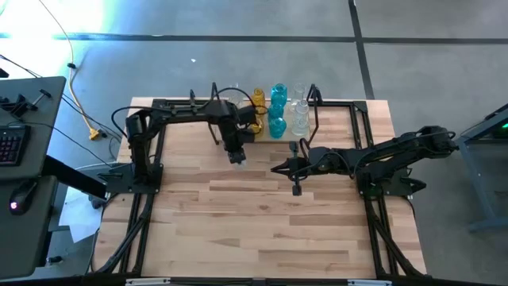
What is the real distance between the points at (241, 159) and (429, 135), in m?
0.56
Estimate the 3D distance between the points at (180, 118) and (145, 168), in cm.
29.7
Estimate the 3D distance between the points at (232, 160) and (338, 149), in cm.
34.4
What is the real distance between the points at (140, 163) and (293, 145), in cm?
52.5
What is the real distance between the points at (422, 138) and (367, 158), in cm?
16.2
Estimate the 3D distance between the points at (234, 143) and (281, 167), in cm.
18.2
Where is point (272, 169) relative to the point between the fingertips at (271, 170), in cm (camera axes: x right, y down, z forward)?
0.5, -0.4, -0.8
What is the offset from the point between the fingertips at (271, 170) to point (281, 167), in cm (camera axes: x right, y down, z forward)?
3.4, -1.3, -2.4
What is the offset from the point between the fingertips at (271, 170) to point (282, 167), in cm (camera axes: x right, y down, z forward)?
3.6, -1.4, -2.6
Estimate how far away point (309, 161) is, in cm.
81.6
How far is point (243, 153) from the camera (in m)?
0.85
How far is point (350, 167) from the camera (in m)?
0.76
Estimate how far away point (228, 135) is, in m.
0.86
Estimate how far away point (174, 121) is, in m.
0.72
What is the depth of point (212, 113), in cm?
76.0
